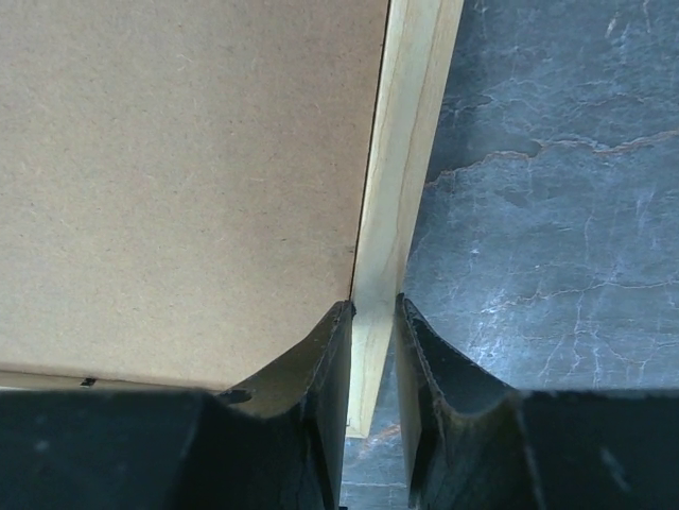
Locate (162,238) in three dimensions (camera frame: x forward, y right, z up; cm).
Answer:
(14.8, -5.5, 0.5)

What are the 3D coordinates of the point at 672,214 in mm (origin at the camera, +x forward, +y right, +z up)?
(137, 106, 13)

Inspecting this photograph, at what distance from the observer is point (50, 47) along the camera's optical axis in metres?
0.115

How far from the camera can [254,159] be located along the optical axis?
129 millimetres

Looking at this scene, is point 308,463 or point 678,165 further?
point 678,165

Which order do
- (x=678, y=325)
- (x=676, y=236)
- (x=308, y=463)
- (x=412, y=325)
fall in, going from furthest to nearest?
(x=678, y=325), (x=676, y=236), (x=412, y=325), (x=308, y=463)

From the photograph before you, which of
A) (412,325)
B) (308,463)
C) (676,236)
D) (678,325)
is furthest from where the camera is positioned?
(678,325)

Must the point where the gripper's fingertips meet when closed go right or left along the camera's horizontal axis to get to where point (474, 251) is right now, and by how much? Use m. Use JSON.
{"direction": "right", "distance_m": 0.035}

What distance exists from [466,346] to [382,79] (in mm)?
112

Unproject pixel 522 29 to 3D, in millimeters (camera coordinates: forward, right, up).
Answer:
(110, 46, 56)

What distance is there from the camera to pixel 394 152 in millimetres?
121

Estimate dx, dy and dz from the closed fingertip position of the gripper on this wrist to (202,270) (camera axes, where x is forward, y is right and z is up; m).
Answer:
(0.006, -0.055, 0.012)

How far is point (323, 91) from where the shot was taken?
11.7 cm

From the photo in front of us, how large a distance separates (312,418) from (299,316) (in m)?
0.099

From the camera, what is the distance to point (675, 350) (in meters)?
0.173

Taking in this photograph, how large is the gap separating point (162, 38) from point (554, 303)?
0.148 metres

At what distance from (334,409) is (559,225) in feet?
0.313

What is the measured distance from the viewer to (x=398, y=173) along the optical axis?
0.124 meters

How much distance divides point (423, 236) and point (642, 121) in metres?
0.071

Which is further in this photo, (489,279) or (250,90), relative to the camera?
(489,279)

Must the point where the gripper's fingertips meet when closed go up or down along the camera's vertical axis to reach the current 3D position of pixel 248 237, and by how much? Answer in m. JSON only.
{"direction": "up", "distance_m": 0.023}

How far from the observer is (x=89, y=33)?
0.113 metres

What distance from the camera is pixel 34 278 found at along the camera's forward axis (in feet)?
0.529

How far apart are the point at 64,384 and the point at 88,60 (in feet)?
0.440

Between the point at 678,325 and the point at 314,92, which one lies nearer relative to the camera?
the point at 314,92

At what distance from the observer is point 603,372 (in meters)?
0.184

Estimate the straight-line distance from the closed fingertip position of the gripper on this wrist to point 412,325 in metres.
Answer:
0.037
